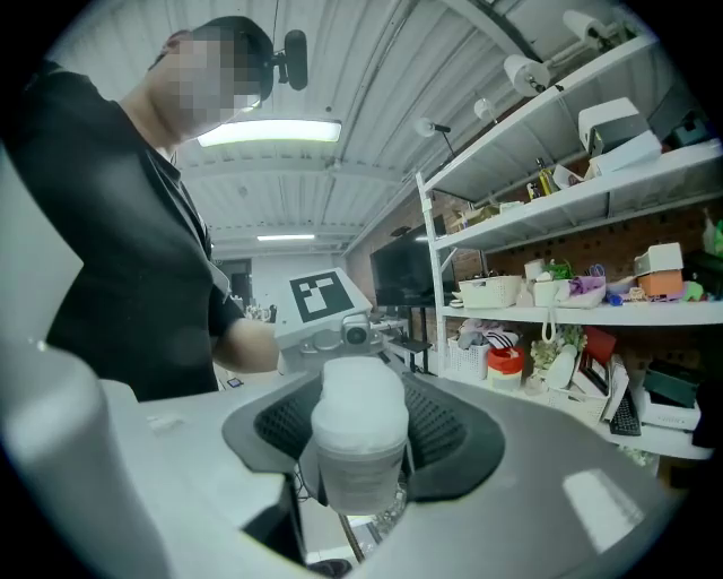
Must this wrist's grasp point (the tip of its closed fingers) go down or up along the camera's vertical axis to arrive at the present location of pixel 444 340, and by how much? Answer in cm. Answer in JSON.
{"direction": "down", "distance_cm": 27.1}

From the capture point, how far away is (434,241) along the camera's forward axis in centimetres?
99.5

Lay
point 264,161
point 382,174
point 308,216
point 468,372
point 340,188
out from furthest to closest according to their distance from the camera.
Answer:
point 308,216 → point 340,188 → point 382,174 → point 264,161 → point 468,372

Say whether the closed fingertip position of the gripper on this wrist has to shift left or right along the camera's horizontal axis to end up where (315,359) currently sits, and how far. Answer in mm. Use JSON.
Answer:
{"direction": "left", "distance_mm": 38}

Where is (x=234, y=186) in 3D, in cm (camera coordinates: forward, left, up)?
(184.1, 177.9, 143.6)

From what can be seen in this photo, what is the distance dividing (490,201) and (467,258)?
595 mm

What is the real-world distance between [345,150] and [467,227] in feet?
5.57

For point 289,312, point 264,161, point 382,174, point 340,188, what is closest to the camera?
point 289,312

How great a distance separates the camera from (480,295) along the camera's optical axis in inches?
27.70

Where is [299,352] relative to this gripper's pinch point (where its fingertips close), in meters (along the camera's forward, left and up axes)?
(0.047, 0.053, -0.008)

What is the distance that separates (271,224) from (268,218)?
26.9cm

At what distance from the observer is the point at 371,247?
345.5 centimetres

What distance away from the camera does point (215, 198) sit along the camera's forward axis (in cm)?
195.9

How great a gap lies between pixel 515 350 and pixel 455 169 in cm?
101.2

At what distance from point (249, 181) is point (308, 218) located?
1.49 m

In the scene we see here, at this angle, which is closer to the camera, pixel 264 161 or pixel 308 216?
pixel 264 161

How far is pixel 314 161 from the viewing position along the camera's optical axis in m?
1.71

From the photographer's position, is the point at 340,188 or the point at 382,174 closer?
the point at 382,174

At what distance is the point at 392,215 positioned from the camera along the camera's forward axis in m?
2.60

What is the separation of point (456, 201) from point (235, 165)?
242.6 cm

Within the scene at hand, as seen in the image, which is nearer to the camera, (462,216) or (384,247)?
(462,216)

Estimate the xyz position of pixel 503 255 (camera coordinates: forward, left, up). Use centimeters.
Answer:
(106.6, -106.5, 25.8)

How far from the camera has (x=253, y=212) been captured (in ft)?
8.59

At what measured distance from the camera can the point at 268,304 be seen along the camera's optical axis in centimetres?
448.3

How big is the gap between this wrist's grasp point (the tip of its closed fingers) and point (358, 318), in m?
0.06

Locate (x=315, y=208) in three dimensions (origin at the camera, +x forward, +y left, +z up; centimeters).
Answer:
(293.0, 85.6, 148.4)

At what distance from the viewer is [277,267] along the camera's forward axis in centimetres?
461.9
